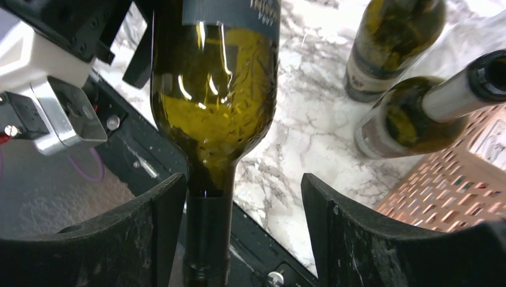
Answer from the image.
If an object sitting exactly at the photo's centre swapped places with the white label at pixel [364, 83], which way would the white label at pixel [364, 83] move, right or left? Return JSON.
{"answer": "left"}
Pulled directly away from the camera, would the white label at pixel [364, 83] lead the way ahead of the wine bottle at pixel [216, 36]? Return JSON.
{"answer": "yes"}
Once the picture is given a quarter turn to the left, is the white label at pixel [364, 83] positioned lower or higher than the wine bottle at pixel [216, 36]? Return JSON.
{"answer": "higher"}
Towing the wine bottle at pixel [216, 36] and the white label at pixel [364, 83] away from the lens together, is the white label at pixel [364, 83] the trailing one? Return JSON.
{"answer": "no"}
